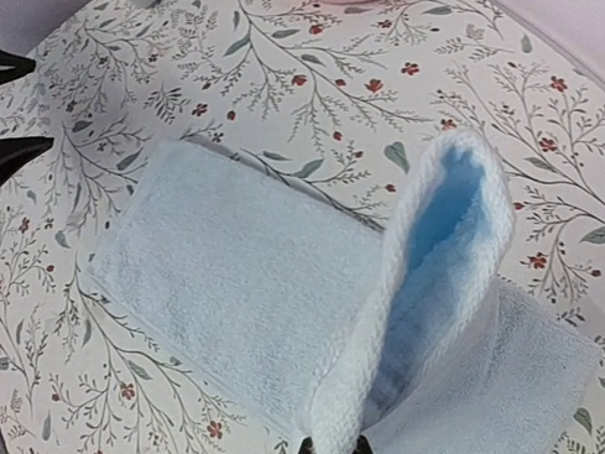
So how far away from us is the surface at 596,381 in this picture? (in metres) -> 0.24 m
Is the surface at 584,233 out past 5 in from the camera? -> Yep
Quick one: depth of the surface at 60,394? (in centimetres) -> 34 cm
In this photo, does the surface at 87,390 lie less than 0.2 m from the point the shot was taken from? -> Nope
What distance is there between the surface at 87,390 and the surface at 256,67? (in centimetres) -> 36 cm
